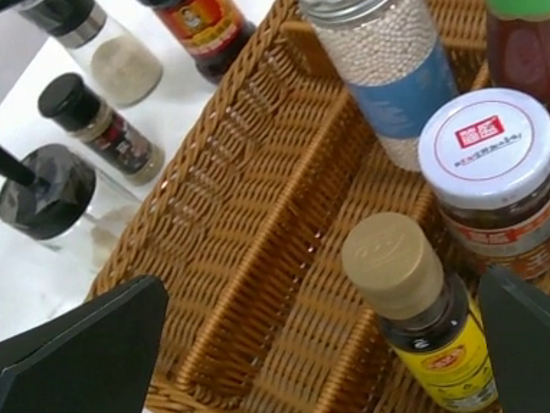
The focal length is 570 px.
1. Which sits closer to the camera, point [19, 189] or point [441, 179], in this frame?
It looks like point [441, 179] is nearer.
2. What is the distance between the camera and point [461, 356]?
Roughly 21.4 cm from the viewpoint.
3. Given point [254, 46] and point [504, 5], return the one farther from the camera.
That's point [254, 46].
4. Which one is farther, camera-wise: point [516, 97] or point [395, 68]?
Point [395, 68] is farther.
